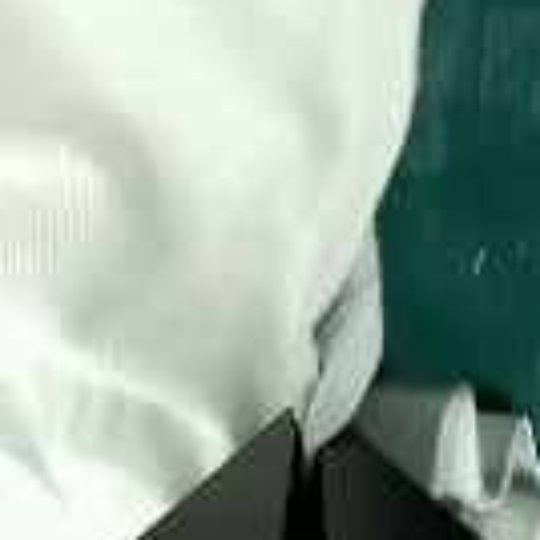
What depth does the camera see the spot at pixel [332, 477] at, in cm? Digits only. 13.5
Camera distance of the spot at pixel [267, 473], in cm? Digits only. 13.4
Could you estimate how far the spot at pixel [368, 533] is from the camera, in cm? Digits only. 11.4
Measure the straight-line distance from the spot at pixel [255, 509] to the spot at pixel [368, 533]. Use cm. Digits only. 1.6
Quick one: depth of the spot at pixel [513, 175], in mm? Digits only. 234
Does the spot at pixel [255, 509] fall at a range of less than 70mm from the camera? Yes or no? No
